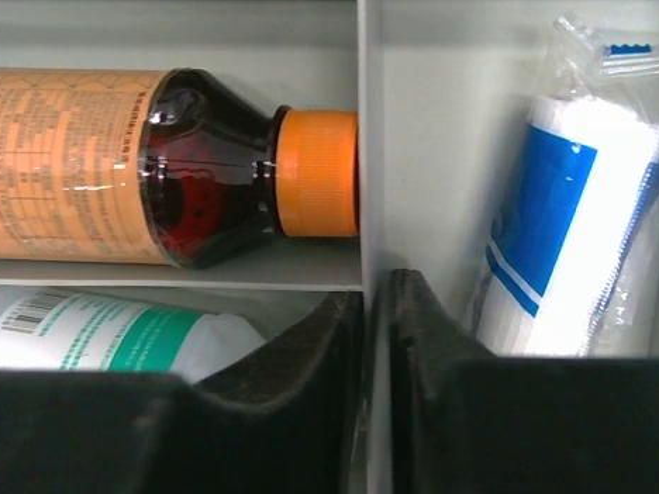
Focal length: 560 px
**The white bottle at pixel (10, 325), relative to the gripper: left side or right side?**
left

